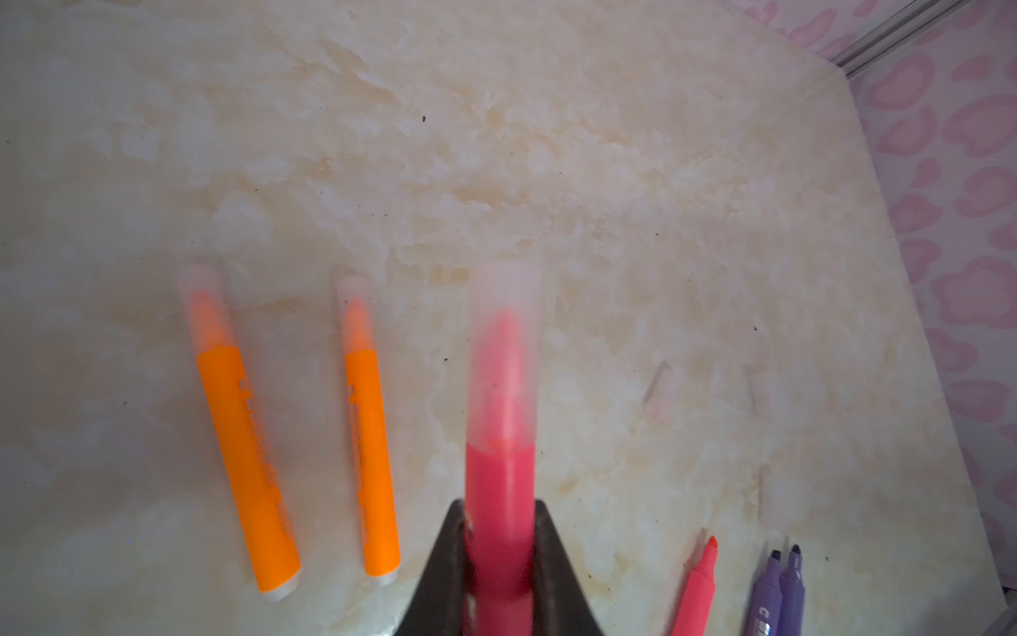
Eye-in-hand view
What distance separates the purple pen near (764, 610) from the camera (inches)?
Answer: approx. 9.8 in
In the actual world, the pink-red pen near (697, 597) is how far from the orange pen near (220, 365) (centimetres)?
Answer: approx. 29.5 cm
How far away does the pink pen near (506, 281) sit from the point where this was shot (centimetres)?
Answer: approx. 22.3 cm
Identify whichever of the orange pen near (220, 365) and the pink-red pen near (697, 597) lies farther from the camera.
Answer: the pink-red pen
